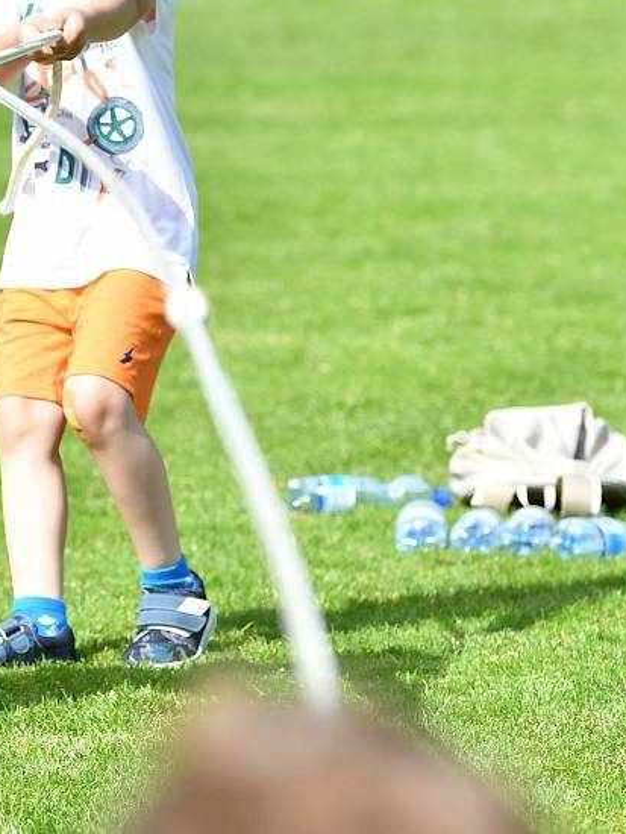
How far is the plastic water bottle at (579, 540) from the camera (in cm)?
1068.0
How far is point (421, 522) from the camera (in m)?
10.91
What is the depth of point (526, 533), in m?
10.78
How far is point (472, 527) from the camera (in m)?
10.84
